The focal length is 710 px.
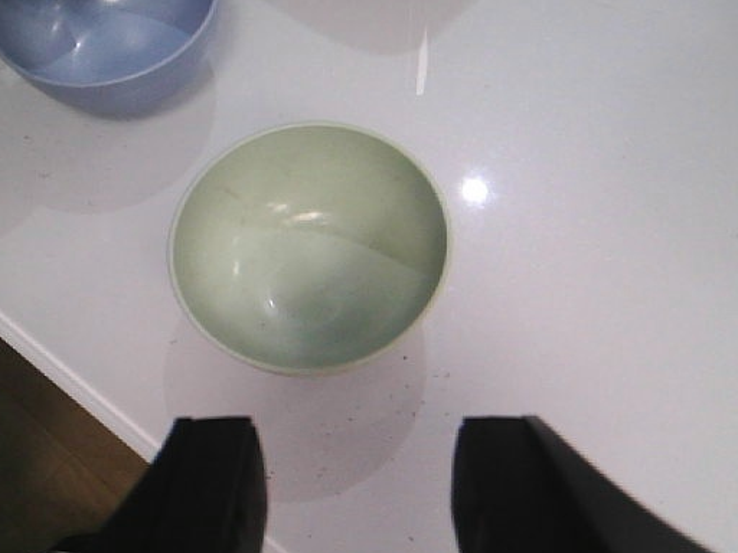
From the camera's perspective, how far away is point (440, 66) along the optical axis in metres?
0.455

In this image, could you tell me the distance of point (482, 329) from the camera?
1.242 ft

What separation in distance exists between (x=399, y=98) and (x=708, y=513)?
28.2 centimetres

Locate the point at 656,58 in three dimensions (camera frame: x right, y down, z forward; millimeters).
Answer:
(180, -137, 457)

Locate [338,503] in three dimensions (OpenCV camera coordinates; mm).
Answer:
(-15, 109, 341)

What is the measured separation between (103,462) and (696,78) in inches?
40.70

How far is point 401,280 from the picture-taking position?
35.8cm

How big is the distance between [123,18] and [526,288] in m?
0.315

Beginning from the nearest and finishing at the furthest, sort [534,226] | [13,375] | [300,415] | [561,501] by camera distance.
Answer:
[561,501]
[300,415]
[534,226]
[13,375]

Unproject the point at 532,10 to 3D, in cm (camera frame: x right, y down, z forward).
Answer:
(10.7, -17.4, 47.4)

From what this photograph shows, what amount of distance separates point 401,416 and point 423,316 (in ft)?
0.236

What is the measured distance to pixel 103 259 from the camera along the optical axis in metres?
0.396

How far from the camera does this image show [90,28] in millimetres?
465

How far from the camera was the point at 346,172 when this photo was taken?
366mm

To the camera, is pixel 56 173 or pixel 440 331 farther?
pixel 56 173

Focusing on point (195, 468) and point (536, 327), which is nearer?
point (195, 468)

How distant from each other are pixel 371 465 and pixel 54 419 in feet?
3.256

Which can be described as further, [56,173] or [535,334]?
[56,173]

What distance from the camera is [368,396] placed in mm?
362

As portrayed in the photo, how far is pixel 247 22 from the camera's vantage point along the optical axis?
0.473 meters

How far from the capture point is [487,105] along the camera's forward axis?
442 mm

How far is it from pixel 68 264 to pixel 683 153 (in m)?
0.360

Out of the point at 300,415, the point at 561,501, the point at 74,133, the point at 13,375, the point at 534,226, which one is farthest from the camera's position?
the point at 13,375
